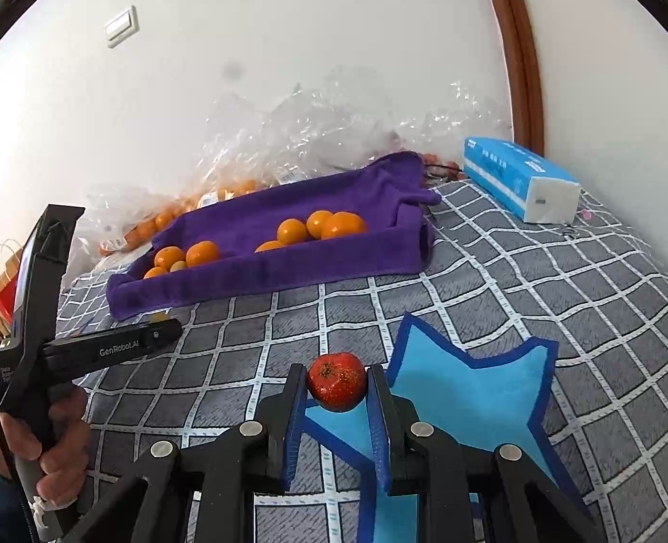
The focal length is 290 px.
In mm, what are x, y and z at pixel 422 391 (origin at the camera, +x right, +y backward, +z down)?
(48, -145, 64)

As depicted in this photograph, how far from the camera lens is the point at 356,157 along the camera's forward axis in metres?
0.43

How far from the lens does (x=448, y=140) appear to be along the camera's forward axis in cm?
44.4

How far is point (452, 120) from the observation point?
0.44m

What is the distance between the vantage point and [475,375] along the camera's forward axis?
0.14m

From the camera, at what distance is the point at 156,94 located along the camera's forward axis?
45.3 centimetres

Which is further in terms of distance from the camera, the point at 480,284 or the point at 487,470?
the point at 480,284

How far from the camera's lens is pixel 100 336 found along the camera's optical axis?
13.6 centimetres

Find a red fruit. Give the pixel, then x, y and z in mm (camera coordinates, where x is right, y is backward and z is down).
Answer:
(337, 388), at (1, -100, 42)

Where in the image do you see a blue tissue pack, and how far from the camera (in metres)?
[517, 179], 0.254 metres

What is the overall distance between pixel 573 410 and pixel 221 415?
0.20 meters

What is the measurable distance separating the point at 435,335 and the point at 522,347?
57 mm

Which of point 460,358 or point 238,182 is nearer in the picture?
point 460,358

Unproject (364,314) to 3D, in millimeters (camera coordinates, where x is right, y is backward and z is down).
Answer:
(22, -209, 31)

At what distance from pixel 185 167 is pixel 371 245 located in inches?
20.01

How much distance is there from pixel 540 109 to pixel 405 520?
677 mm

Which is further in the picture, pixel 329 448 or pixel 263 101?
pixel 263 101

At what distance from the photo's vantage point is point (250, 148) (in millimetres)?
484

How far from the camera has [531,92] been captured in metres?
0.41
